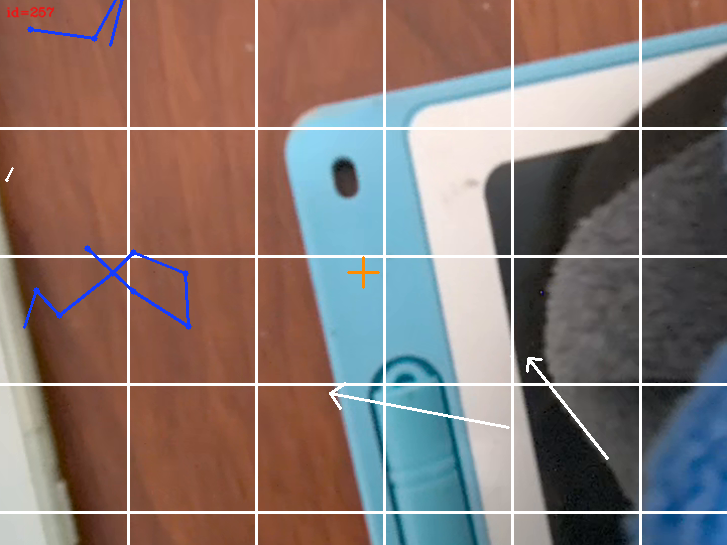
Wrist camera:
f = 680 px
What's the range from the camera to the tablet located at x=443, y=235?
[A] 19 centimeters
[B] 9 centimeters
B
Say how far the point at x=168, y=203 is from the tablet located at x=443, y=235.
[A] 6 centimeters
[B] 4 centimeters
B
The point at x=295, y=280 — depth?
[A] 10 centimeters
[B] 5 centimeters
A
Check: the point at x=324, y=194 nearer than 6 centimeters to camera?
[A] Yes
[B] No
B
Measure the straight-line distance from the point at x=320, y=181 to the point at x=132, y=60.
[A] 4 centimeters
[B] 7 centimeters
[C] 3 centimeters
C
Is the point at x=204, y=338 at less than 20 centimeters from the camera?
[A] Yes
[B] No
A
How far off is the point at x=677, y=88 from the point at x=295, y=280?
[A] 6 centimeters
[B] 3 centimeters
A
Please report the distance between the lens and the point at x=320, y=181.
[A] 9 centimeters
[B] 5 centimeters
A
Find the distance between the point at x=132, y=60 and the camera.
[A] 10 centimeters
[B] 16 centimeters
A
